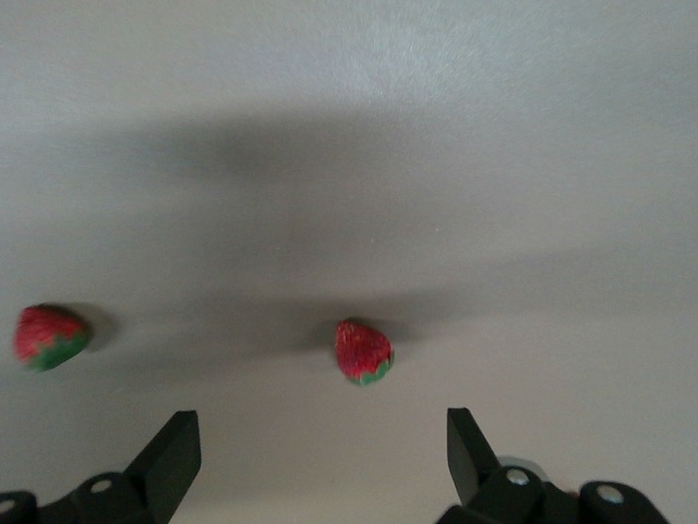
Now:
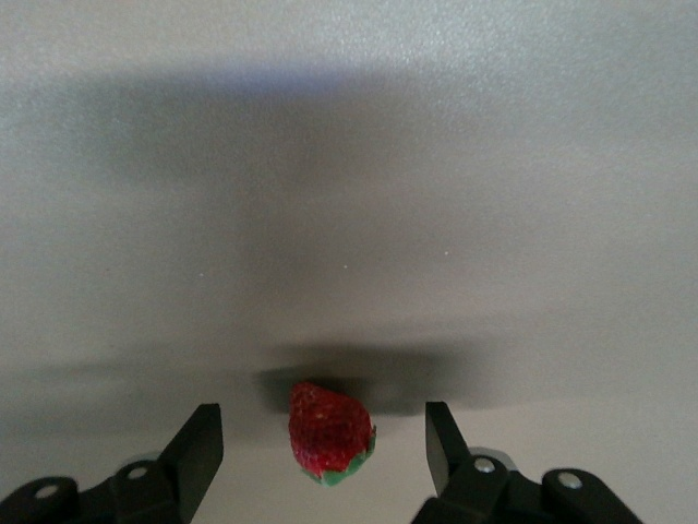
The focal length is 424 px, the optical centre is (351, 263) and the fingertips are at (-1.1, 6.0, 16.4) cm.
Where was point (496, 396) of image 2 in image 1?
[478, 324]
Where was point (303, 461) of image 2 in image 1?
[346, 368]
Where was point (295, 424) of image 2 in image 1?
[340, 346]
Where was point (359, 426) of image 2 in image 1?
[383, 347]
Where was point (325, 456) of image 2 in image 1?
[362, 363]
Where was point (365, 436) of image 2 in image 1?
[388, 353]
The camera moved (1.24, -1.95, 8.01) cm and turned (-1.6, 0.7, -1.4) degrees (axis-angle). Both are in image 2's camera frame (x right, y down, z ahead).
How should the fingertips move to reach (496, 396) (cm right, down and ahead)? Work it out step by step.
Match in image 1: (478, 324)
Lens distortion: small
With the camera's turn undone = (478, 324) rotated by (1.6, -0.7, 1.4) degrees = (471, 315)
Shift in y = 315 - 396 = -81 px
Pixels from centre = 315 - 263 = 52 px
Depth = (focal length * move down - pixels from centre * move ahead) / shift = (424 * (-1.95) - 52 * 8.01) / (-81) = (-826.8 - 416.52) / (-81) = -1243.32 / (-81) = 15.3 cm
Right of the camera = (x - centre x) * depth / focal length = (496 - 351) * 15.3 / 424 = 5.2 cm
Down from the camera = (y - centre y) * depth / focal length = (396 - 263) * 15.3 / 424 = 4.8 cm
Offset = (right, down, depth) - fingertips = (5.2, 4.8, 15.3) - (-1.1, 6.0, 16.4) = (6.3, -1.2, -1.1) cm
Between the fingers? no
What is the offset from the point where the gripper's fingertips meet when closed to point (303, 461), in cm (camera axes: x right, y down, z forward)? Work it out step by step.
Match in image 1: (346, 368)
Lens distortion: small
With the camera's turn undone = (346, 368) rotated by (1.6, -0.7, 1.4) degrees = (338, 355)
Shift in y = 355 - 461 = -106 px
Pixels from centre = 355 - 263 = 92 px
Depth = (focal length * move down - pixels from centre * move ahead) / shift = (424 * (-1.95) - 92 * 8.01) / (-106) = (-826.8 - 736.92) / (-106) = -1563.72 / (-106) = 14.8 cm
Right of the camera = (x - centre x) * depth / focal length = (303 - 351) * 14.8 / 424 = -1.7 cm
Down from the camera = (y - centre y) * depth / focal length = (461 - 263) * 14.8 / 424 = 6.9 cm
Offset = (right, down, depth) - fingertips = (-1.7, 6.9, 14.8) - (-1.1, 6.0, 16.4) = (-0.6, 0.9, -1.6) cm
Between the fingers? yes
